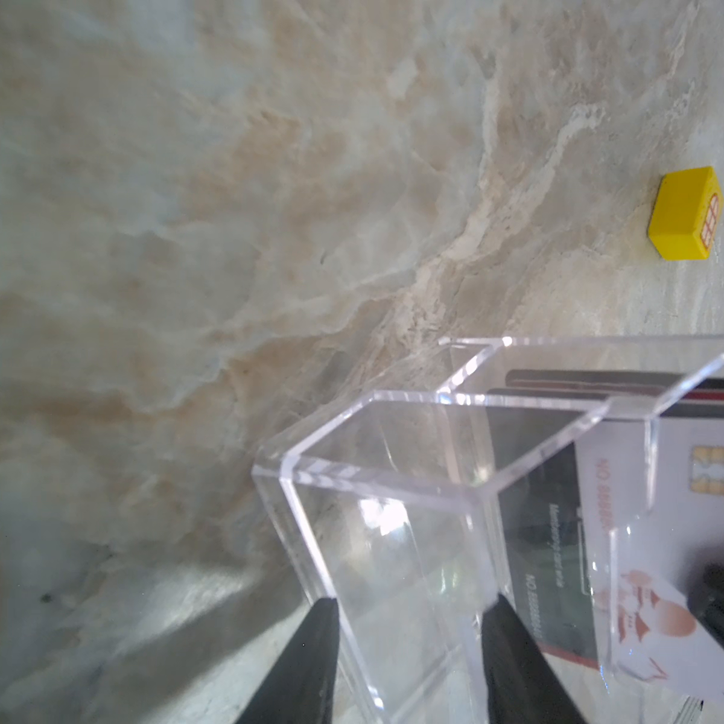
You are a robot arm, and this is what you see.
[INFO] the yellow toy block sideways distance from gripper: right 14 cm
[INFO] the yellow toy block along-axis offset from the fingertips: 14 cm
[INFO] the yellow toy block vertical misalignment, end effector frame: up 7 cm
